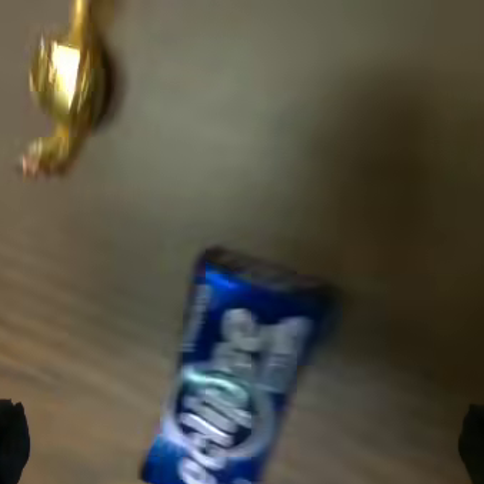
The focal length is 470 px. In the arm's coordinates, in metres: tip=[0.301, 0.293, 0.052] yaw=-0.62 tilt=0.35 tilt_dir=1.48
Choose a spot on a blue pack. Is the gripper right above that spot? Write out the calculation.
Blue pack: at (259, 307)
Spot straight below the gripper: (281, 324)
Error right in the image ≈ -0.008 m
Error up in the image ≈ 0.006 m
Image right, in the arm's axes = (cos(yaw), sin(yaw)) = (cos(-0.62), sin(-0.62)) = (0.814, -0.581)
Image up, in the arm's axes = (-sin(yaw), cos(yaw)) = (0.581, 0.814)
Move = error right * image right + error up * image up = -0.008 * (0.814, -0.581) + 0.006 * (0.581, 0.814) = (-0.003, 0.010) m
New position = tip + move = (0.301, 0.293) + (-0.003, 0.010) = (0.298, 0.303) m
Distance to move = sqrt((-0.003)^2 + 0.010^2) = 0.010 m
Lined up (within 0.02 m)? 0.010 < 0.02, so yes
